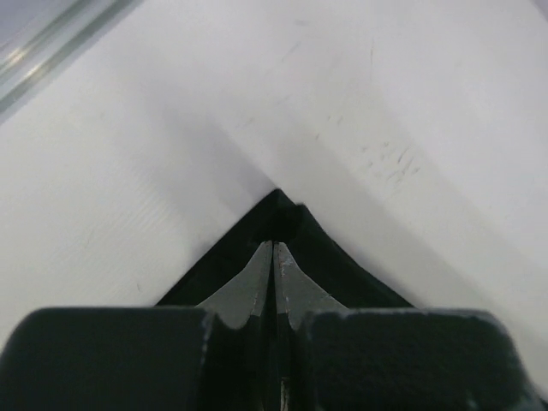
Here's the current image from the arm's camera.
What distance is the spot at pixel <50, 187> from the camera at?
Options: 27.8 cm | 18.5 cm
27.8 cm
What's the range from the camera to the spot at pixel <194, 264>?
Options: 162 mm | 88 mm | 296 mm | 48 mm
296 mm
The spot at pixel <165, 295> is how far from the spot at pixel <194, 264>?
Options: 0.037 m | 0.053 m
0.037 m
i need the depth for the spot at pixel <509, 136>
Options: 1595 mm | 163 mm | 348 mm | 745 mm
348 mm
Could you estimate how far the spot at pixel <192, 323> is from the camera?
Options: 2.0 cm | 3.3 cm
3.3 cm
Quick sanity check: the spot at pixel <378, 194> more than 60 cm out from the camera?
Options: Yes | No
No
